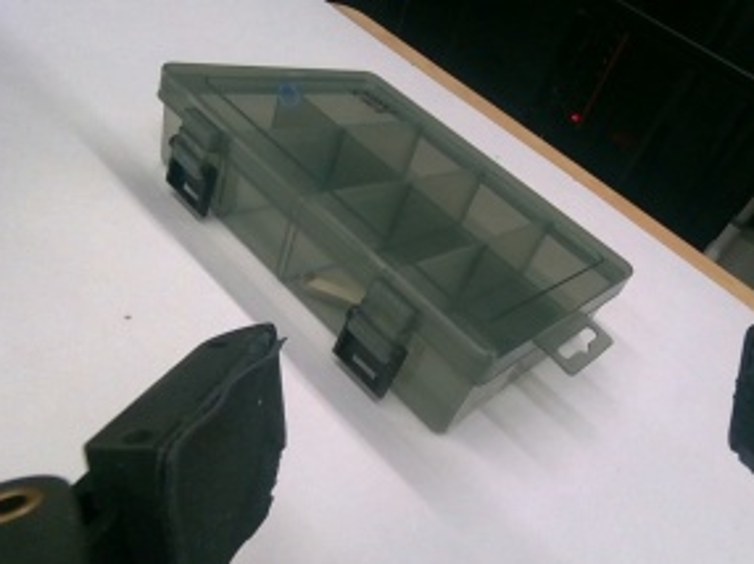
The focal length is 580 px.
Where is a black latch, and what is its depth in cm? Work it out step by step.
Position in the image: (193, 164)
Opposite edges: (187, 204), (202, 113)
Apparent size = √((202 − 187)² + (204 − 113)²) = 92 px
Physical size ≈ 4.1 cm
Distance from the camera = focal length × physical size ÷ apparent size = 580 × 4.1 ÷ 92 = 25.8 cm
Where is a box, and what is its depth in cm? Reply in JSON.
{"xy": [449, 314], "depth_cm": 19.4}
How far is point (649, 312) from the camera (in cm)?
36.2
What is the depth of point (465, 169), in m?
0.299
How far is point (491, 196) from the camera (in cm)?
31.5
